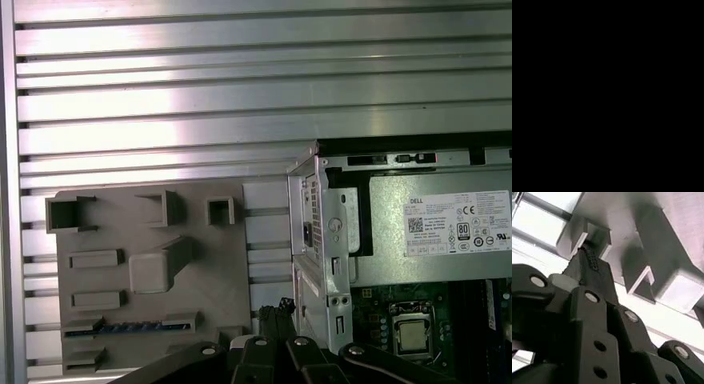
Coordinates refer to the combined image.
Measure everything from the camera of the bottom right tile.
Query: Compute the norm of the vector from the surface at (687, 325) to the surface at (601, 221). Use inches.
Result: About 6.8 in, straight-line.
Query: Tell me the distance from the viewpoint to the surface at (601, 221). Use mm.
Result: Somewhere near 365 mm.
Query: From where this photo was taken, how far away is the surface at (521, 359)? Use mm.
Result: The surface at (521, 359) sits about 451 mm away.
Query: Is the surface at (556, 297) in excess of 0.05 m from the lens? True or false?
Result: true
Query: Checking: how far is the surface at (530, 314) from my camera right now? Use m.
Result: Approximately 0.108 m.
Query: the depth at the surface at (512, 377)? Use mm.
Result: The surface at (512, 377) sits about 79 mm away.
